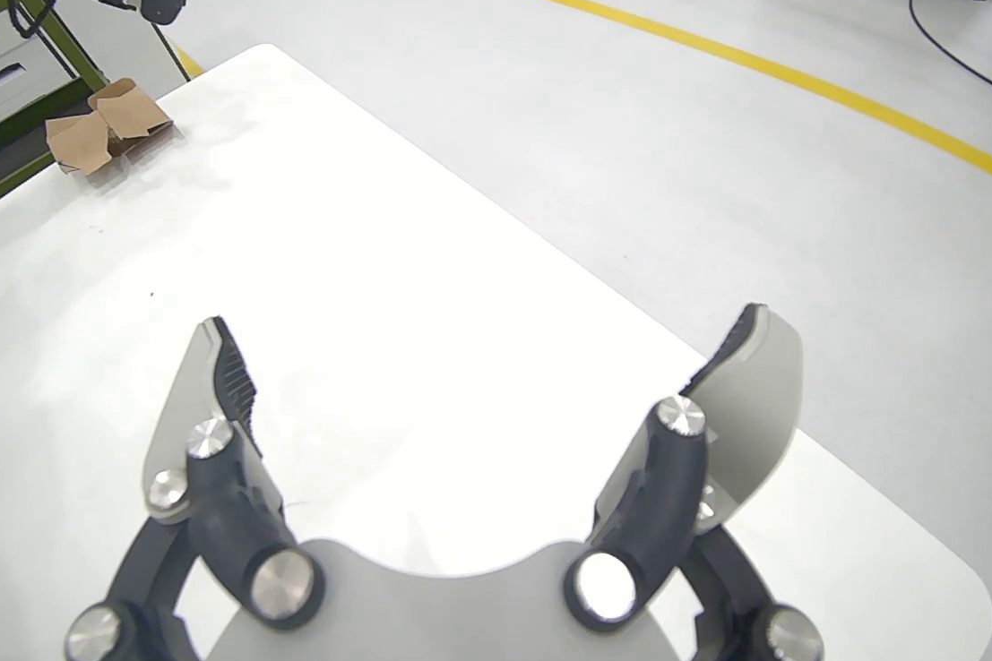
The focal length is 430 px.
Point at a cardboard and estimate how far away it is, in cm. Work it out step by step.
Position in the image: (122, 119)
Endpoints: (54, 156), (150, 99)
Apparent span = √((150 − 54)² + (156 − 99)²) = 112 px
Actual span ≈ 14.3 cm
Distance = focal length × actual span / apparent span = 430 × 14.3 / 112 = 54.9 cm
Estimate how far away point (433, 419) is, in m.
0.325
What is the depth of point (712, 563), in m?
0.073
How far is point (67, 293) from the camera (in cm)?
44.1
